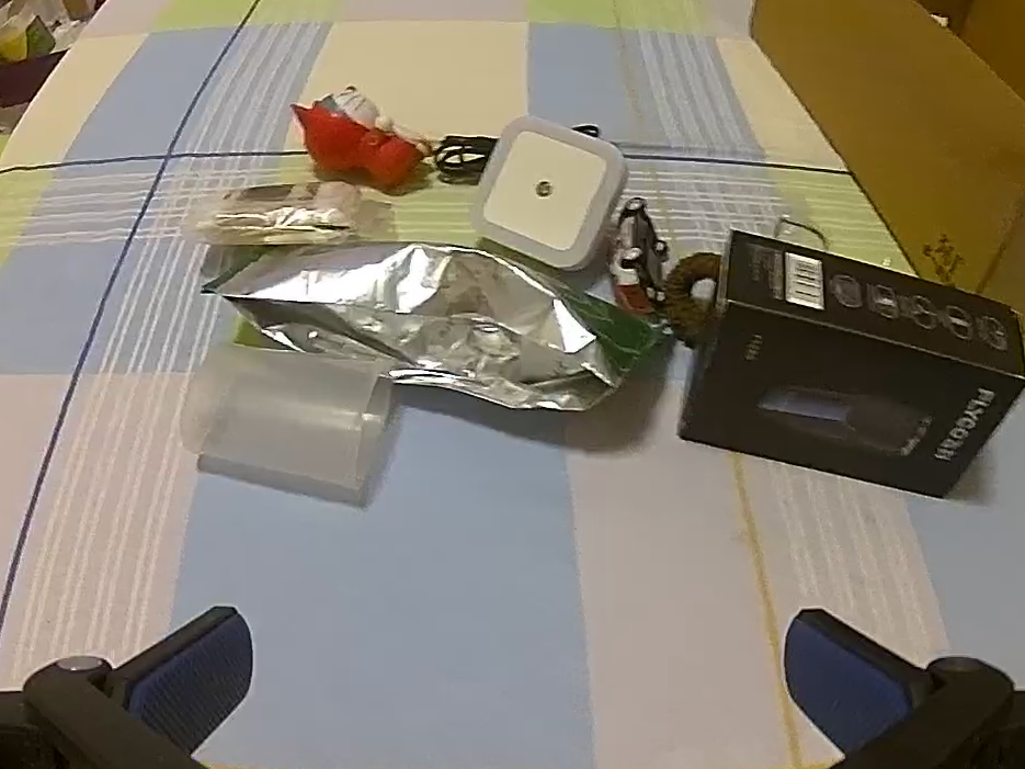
### Let's figure out how wide the silver foil bag located at (473,320) is. (Unit: cm)
Just about 5.7 cm.

### distance the silver foil bag located at (473,320) and the black FLYCO box located at (826,360)
(Unit: cm)
Straight line: 13.6 cm.

